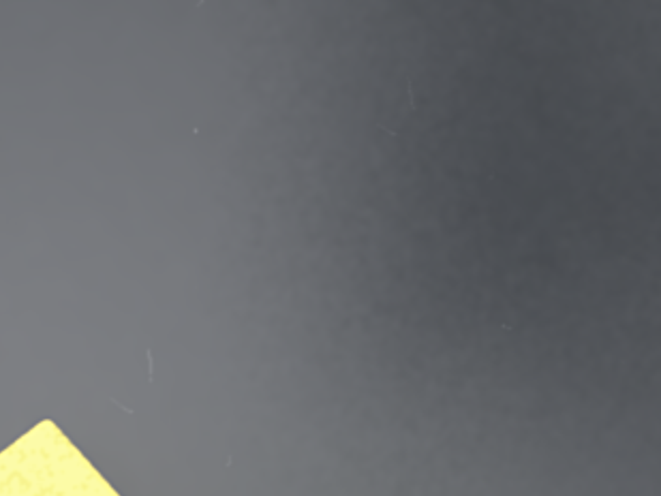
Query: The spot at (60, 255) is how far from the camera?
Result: About 30.9 inches from the camera.
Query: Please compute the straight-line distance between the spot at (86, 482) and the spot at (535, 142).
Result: Straight line: 10.6 inches.
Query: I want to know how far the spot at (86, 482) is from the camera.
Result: Looks like 26.9 inches.
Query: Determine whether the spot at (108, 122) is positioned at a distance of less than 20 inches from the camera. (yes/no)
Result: No.
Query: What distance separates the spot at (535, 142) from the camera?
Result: 31.2 inches from the camera.
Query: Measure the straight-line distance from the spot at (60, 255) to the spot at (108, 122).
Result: Estimated: 3.1 inches.
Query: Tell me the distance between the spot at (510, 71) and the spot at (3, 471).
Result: 12.3 inches
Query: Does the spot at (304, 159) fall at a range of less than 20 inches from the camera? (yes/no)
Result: No.
